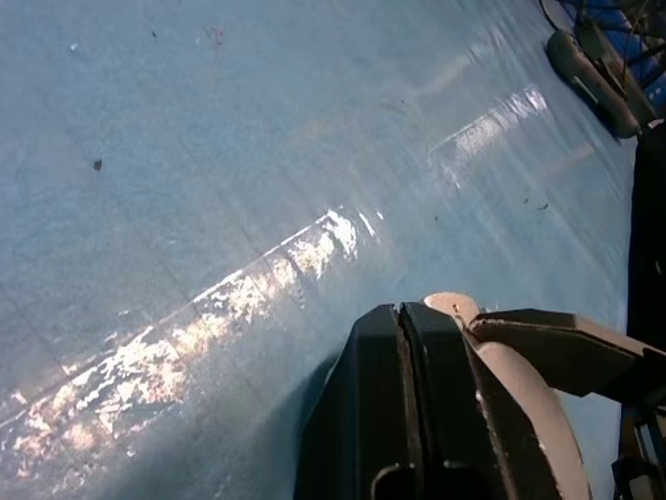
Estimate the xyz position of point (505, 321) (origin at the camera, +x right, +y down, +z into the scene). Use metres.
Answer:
(0.053, 0.022, 0.158)

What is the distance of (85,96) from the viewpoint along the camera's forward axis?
15.0 centimetres

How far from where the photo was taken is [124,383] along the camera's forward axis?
0.382 ft

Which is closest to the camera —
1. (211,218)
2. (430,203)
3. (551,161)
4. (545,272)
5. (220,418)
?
(220,418)

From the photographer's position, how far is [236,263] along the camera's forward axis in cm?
15.6

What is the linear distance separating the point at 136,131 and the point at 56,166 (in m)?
0.030

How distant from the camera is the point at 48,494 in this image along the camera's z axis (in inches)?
3.83

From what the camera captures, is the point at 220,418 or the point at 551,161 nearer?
the point at 220,418

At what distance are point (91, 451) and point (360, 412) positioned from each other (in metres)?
0.067

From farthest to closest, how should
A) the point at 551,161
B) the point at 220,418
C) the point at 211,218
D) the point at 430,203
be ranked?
the point at 551,161, the point at 430,203, the point at 211,218, the point at 220,418

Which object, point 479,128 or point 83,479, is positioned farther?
point 479,128

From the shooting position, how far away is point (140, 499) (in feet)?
0.350

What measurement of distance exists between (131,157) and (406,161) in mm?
149

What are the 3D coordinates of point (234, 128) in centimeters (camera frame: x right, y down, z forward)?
(-3.5, -4.3, 18.7)

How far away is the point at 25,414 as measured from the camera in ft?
0.332

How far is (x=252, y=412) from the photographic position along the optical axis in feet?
0.443

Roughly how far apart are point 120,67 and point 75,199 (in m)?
0.054

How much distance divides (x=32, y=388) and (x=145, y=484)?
3.0 centimetres

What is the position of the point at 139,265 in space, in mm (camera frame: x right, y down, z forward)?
(-50, 4, 135)

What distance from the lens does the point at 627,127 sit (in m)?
0.661

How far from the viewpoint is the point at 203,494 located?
0.380ft

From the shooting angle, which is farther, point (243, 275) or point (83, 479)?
point (243, 275)

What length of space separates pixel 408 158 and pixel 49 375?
200 mm
